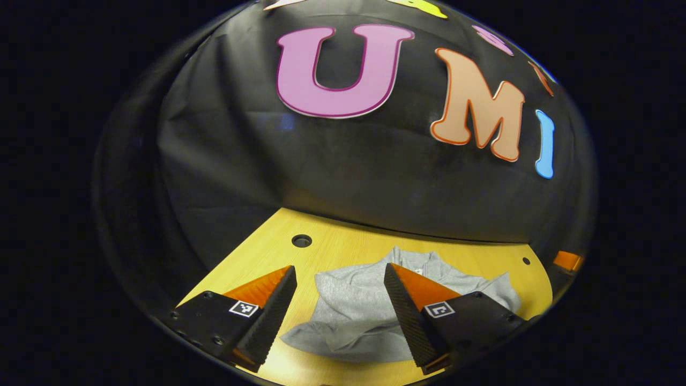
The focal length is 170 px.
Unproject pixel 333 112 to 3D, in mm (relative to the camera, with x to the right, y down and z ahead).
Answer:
(-21, -200, 323)

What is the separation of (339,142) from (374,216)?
0.778 ft

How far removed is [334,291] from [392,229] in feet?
0.908

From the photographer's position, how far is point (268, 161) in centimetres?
40.2

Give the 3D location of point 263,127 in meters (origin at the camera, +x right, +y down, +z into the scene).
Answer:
(-0.191, -0.186, 0.353)

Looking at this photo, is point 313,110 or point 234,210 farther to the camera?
point 234,210

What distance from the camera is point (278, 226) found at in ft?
1.559

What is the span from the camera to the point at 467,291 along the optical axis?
276mm

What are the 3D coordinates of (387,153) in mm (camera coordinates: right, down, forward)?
(99, -105, 358)

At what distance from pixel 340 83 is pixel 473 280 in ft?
2.078

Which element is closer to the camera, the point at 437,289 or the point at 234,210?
the point at 437,289

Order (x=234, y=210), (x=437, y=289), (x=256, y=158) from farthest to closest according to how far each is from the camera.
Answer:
(x=234, y=210)
(x=256, y=158)
(x=437, y=289)

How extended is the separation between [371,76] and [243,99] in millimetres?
310

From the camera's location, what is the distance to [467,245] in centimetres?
45.2

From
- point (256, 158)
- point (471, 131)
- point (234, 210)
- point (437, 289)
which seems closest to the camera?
point (437, 289)

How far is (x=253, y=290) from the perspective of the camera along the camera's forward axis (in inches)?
3.45

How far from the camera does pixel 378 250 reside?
1.399 ft

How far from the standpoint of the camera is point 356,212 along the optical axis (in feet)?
1.493

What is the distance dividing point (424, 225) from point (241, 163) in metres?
0.554

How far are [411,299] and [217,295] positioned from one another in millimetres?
118

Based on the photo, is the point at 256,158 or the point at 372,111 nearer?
the point at 372,111

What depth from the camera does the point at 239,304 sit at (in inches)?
2.46

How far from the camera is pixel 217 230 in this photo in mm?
479
